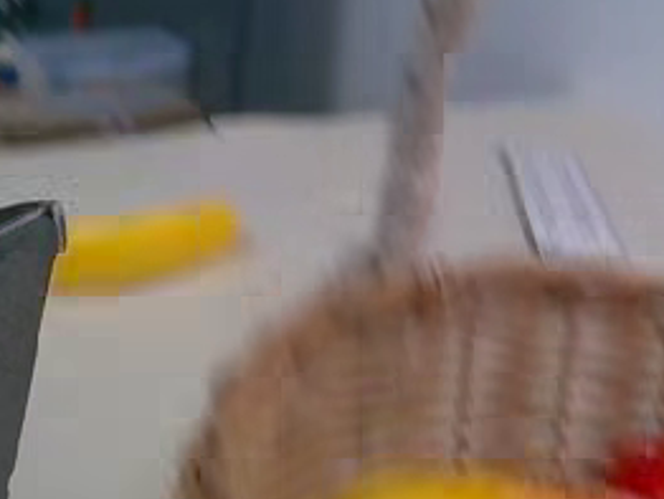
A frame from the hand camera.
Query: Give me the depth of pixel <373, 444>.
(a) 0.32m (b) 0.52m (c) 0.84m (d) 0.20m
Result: a
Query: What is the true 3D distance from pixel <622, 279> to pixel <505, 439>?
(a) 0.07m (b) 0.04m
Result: a
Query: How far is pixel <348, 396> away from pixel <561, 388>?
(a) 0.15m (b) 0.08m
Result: b
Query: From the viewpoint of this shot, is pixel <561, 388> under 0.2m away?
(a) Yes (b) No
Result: b
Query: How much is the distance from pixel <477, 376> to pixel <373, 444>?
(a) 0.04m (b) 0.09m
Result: a
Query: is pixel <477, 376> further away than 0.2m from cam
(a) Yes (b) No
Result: a
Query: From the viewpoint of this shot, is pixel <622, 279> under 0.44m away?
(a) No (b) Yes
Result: b
